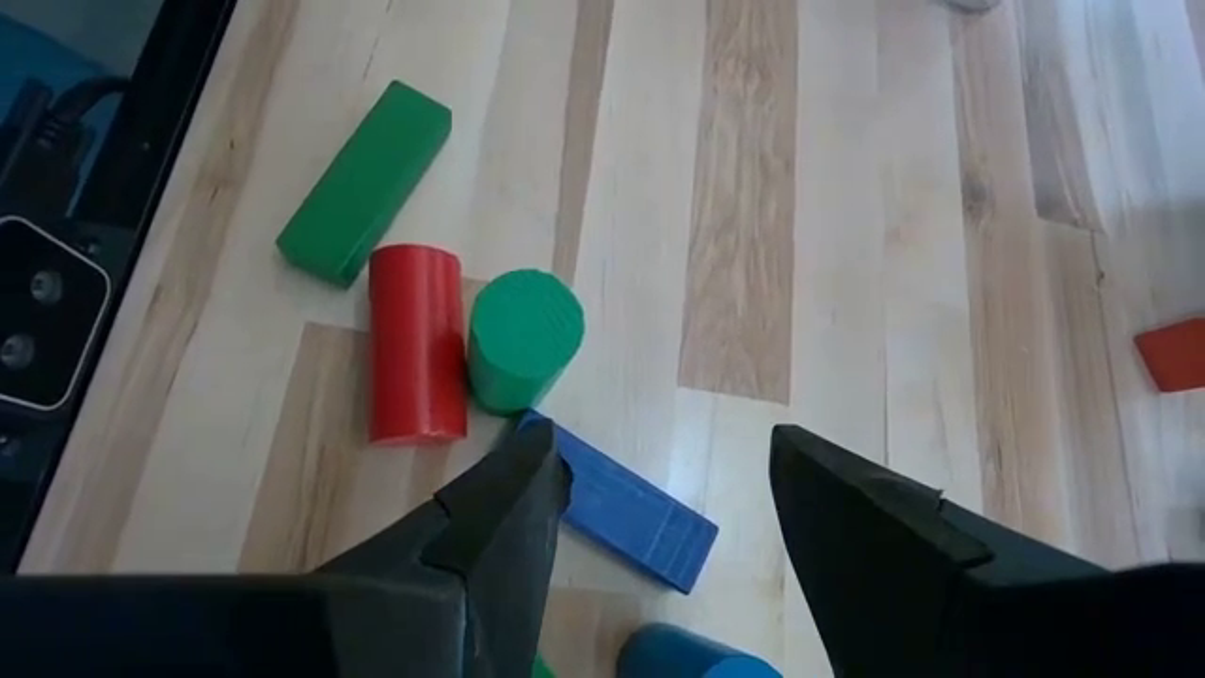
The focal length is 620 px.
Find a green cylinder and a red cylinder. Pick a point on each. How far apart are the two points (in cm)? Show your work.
Green cylinder: pixel (524, 321), depth ≈ 15.9 cm
Red cylinder: pixel (420, 402), depth ≈ 17.9 cm
Difference across the image ≈ 4.0 cm
Depth difference = 17.9 - 15.9 = 2.0 cm
Distance = √(difference across the image² + depth difference²) = √(4.0² + 2.0²) = 4.5 cm
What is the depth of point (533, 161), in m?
0.239
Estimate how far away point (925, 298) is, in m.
0.266
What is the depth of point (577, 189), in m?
0.240
